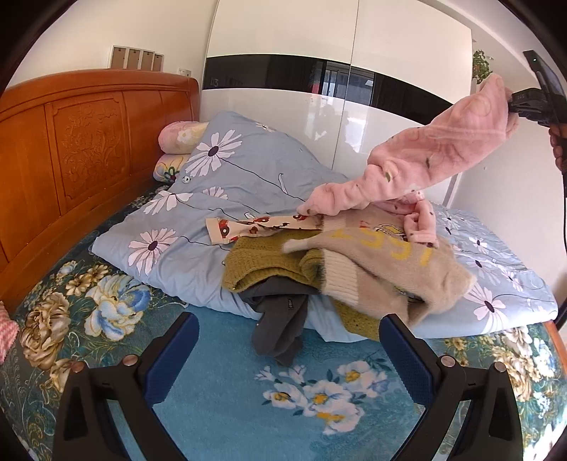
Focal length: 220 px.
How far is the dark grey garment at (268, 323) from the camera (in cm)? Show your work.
True size ≈ 13.5 cm
Opposite edges: (259, 354), (284, 276)
Size in the image = √((284 - 259)² + (354 - 276)²) = 82 px
Depth = focal length × true size / size in the image = 220 × 13.5 / 82 = 36.2 cm
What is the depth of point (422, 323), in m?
0.374
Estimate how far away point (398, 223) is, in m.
0.470
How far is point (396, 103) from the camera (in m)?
1.181
